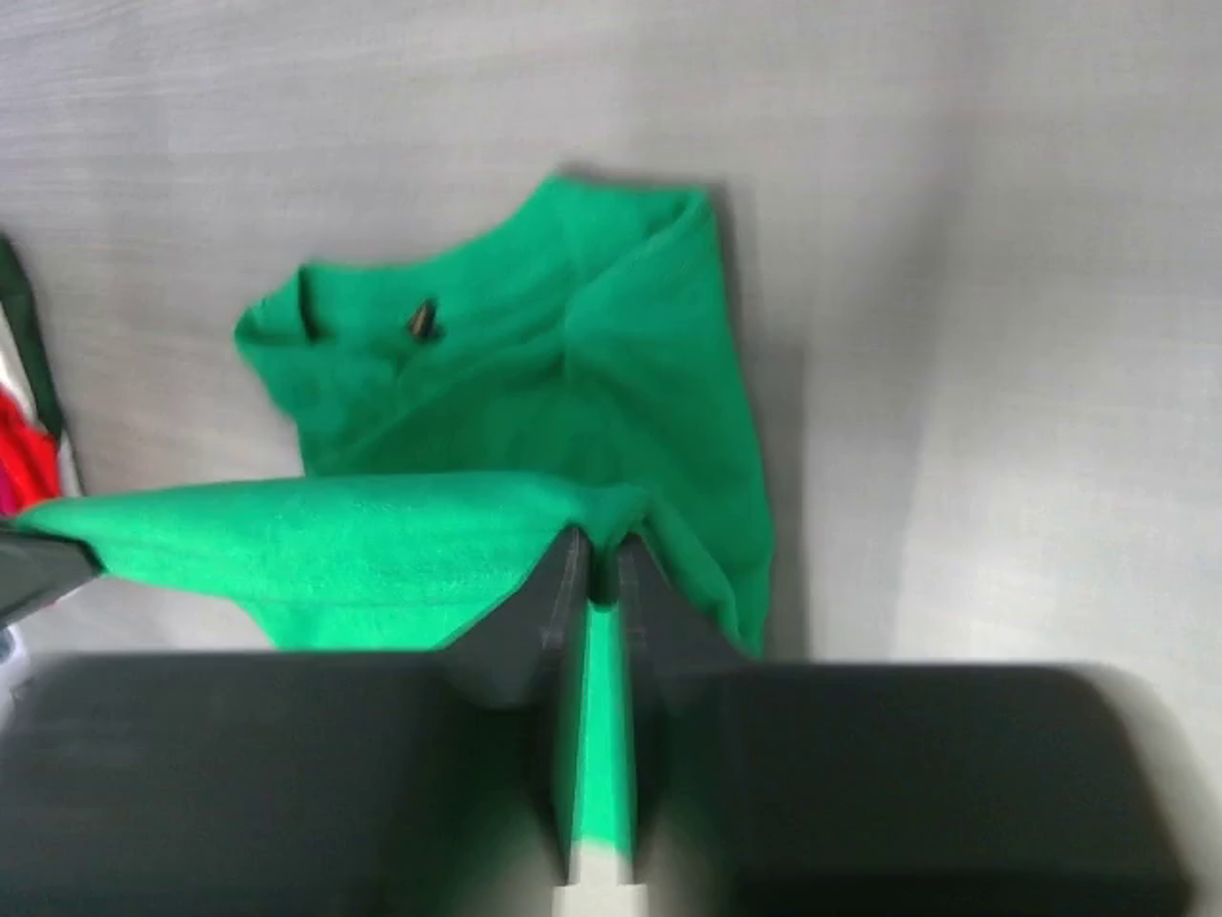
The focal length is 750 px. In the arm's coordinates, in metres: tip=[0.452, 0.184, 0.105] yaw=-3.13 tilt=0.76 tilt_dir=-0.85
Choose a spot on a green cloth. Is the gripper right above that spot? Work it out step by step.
Green cloth: at (575, 392)
Where the gripper would land: (748, 447)
Error right in the image: about -0.058 m
Error up in the image: about 0.009 m
Image right, in the arm's axes = (cos(yaw), sin(yaw)) = (cos(-3.13), sin(-3.13)) = (-1.000, -0.012)
Image up, in the arm's axes = (-sin(yaw), cos(yaw)) = (0.012, -1.000)
Move = error right * image right + error up * image up = -0.058 * (-1.000, -0.012) + 0.009 * (0.012, -1.000) = (0.058, -0.008) m
Target = tip + move = (0.452, 0.184) + (0.058, -0.008) = (0.510, 0.176) m
Distance to move = sqrt(0.058^2 + (-0.008)^2) = 0.059 m
Lined up (within 0.02 m)? 0.059 >= 0.02, so no
